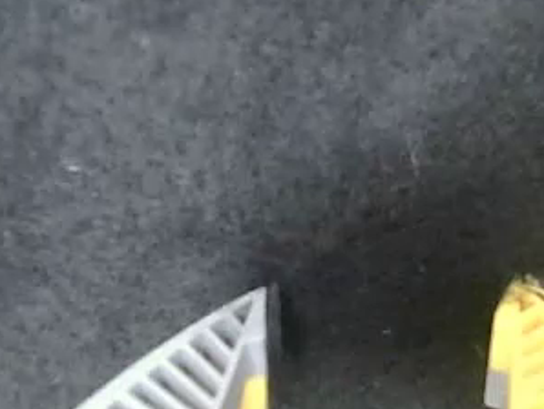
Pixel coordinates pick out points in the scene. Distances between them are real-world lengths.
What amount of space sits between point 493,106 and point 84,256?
0.196 feet

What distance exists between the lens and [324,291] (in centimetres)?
11.8

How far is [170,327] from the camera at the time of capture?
0.122 metres

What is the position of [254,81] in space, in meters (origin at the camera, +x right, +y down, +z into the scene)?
(-0.002, -0.016, 0.107)

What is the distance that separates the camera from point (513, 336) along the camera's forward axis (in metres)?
0.108

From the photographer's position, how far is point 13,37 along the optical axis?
107 millimetres

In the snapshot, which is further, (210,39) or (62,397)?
(62,397)

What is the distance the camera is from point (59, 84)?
0.109 m

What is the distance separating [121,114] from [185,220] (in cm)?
1.7

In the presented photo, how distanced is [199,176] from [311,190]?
15mm

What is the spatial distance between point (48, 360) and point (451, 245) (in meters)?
0.061

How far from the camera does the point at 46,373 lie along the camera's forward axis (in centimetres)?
12.6

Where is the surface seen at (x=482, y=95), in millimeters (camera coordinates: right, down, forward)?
(27, -14, 106)

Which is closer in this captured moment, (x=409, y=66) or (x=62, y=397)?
(x=409, y=66)

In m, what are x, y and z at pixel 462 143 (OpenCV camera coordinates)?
(0.025, -0.008, 0.109)

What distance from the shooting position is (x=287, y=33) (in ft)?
0.343

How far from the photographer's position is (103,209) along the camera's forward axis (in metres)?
0.115

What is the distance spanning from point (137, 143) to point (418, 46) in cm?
3.9

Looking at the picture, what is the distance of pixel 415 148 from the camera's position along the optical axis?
110 millimetres

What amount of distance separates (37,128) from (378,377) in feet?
0.197
